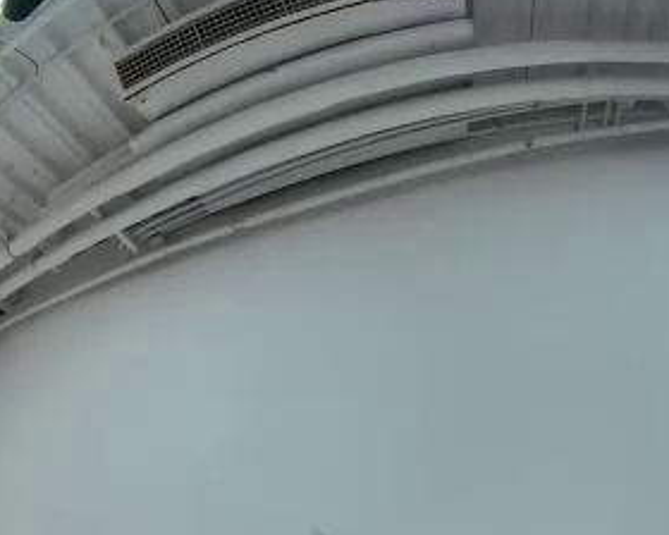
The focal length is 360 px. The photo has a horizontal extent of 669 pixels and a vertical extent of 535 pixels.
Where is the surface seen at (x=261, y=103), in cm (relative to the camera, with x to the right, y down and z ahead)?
(-23.6, -58.5, 127.9)

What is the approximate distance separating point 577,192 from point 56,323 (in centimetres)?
268.4

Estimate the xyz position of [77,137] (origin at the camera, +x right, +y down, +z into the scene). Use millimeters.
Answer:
(-1144, -685, 1470)

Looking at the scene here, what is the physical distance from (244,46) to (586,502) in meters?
1.77

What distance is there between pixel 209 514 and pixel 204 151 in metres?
1.32

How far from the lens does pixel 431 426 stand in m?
1.04

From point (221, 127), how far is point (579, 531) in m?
1.72

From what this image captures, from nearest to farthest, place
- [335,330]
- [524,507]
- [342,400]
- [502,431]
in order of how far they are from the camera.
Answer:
1. [524,507]
2. [502,431]
3. [342,400]
4. [335,330]

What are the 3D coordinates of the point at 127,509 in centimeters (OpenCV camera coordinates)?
(-79.5, 91.1, 102.8)

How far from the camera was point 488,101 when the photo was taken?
4.411ft

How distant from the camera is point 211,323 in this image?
143.9 cm

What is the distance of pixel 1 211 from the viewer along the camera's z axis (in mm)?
1561

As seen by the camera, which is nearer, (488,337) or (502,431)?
(502,431)

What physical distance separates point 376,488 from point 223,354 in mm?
765

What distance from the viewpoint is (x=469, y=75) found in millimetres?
1369

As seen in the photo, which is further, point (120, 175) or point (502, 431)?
point (120, 175)

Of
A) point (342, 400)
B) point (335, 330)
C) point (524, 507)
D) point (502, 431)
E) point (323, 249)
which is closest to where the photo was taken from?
point (524, 507)

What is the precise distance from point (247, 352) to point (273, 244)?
50.7 cm

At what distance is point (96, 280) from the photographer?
65.90 inches

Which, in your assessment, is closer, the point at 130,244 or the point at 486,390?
the point at 486,390

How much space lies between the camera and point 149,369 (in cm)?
138.2

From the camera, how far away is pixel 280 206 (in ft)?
5.24

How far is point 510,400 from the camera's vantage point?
104.4 centimetres
